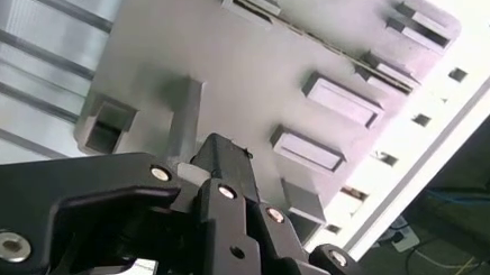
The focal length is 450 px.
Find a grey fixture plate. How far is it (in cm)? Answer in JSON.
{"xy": [174, 33], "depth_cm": 31.0}
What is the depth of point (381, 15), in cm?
29.7
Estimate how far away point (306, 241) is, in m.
0.354
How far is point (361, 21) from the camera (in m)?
0.300
